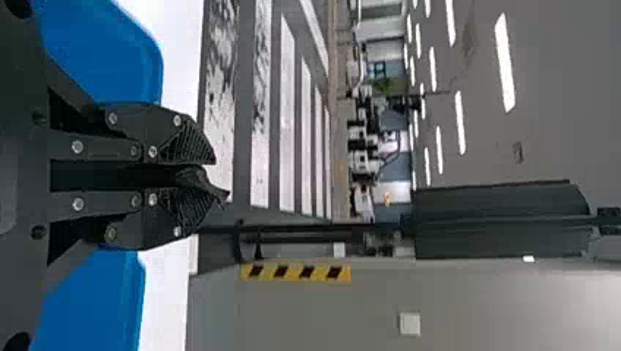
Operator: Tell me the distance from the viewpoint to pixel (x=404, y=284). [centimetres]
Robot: Approximately 205 cm.
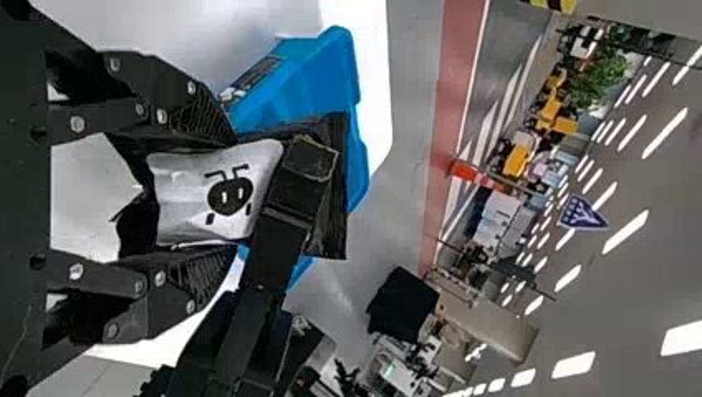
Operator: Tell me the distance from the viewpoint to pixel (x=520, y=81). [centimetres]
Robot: Approximately 636 cm.
